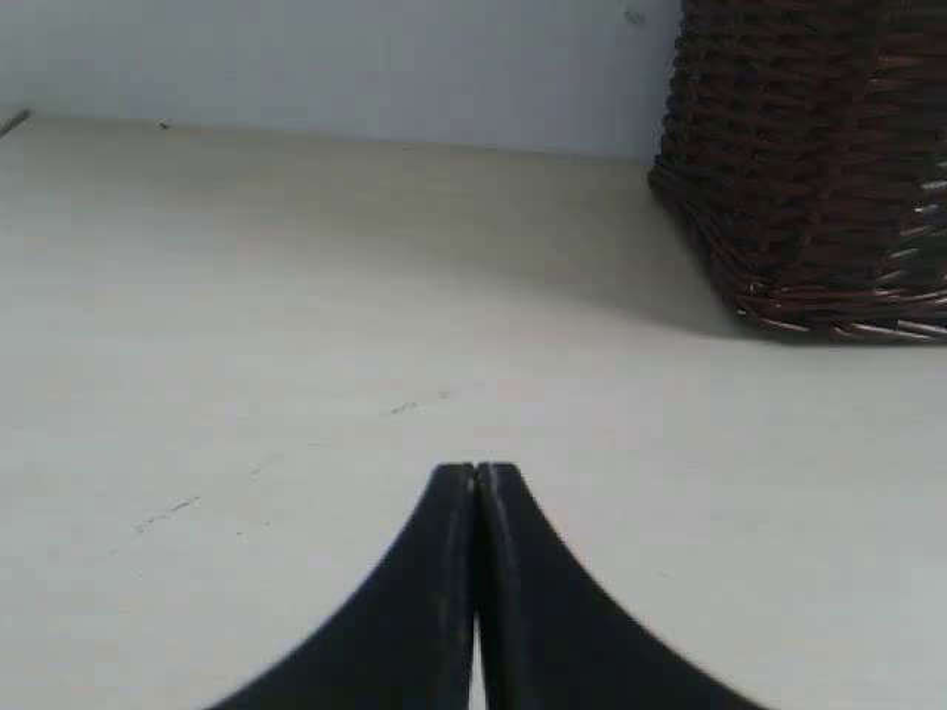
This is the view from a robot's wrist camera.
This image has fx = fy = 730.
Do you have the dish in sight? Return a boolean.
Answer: False
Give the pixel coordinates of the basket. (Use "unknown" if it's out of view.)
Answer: 813,164
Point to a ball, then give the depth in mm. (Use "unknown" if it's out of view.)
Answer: unknown
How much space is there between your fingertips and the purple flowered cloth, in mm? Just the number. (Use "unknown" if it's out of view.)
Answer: unknown
